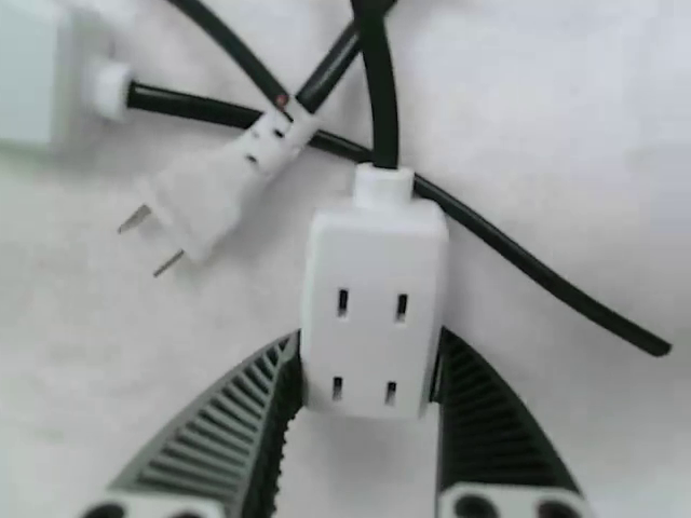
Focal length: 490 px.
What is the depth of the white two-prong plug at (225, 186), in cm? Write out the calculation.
Real size ~ 1.6 cm
Edge pixels: (192, 155), (249, 210)
Apparent size = sqrt((249 - 192)**2 + (210 - 155)**2) = 79 px
Distance = focal length * real size / apparent size = 490 * 1.6 / 79 = 9.9 cm
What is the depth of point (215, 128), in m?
0.10
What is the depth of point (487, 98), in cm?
9.7
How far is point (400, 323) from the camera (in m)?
0.10
